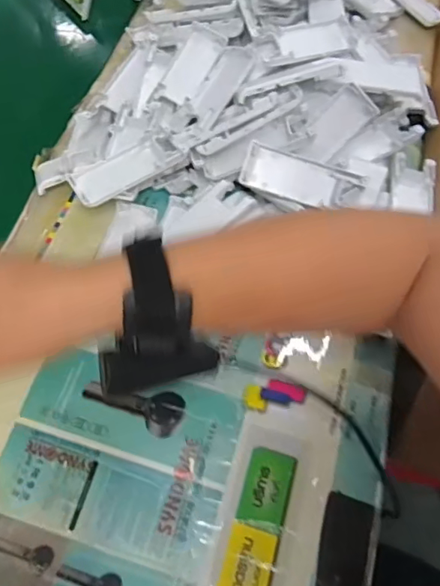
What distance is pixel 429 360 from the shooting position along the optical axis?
0.908 ft

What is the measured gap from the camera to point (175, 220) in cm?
46.6

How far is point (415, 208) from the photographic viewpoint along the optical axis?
0.494m

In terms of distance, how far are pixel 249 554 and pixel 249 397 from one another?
10.7cm

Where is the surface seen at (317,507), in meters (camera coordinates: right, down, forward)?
(0.068, 0.150, 0.381)

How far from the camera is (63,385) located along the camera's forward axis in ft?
1.335

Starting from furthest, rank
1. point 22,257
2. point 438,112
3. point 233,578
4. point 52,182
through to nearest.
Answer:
point 438,112, point 52,182, point 233,578, point 22,257

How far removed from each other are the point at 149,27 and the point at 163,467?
0.455 m

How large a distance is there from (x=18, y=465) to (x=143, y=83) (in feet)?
1.196

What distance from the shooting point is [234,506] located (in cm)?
38.0

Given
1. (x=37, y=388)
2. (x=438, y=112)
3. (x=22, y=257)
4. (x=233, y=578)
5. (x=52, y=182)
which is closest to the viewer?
(x=22, y=257)

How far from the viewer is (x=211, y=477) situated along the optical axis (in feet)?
1.278

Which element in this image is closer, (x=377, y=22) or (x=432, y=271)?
(x=432, y=271)

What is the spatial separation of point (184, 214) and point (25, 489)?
0.252 m

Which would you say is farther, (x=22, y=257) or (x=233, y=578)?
(x=233, y=578)

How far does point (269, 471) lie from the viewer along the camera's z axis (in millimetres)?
391

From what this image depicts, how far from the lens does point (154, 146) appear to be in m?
0.464

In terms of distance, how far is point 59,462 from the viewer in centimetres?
38.8

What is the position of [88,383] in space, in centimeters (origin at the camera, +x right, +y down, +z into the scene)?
(-10.2, 7.0, 40.8)

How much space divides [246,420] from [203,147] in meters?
0.238

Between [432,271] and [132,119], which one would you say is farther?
[132,119]

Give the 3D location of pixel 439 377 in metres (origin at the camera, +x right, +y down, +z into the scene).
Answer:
(0.111, 0.042, 0.272)
